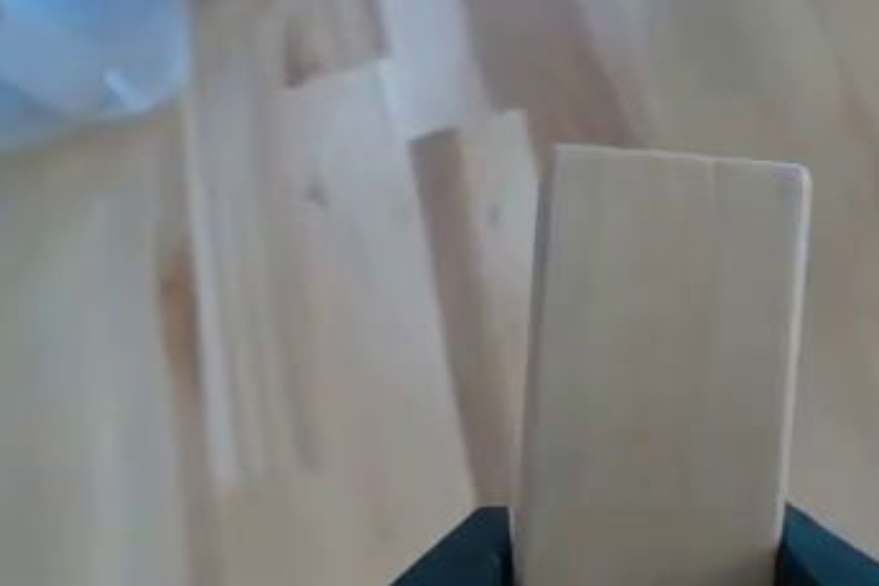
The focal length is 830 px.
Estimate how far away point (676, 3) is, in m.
0.304
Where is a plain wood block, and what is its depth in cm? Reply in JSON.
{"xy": [671, 230], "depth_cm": 8.9}
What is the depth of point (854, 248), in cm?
26.7
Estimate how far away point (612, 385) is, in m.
0.089
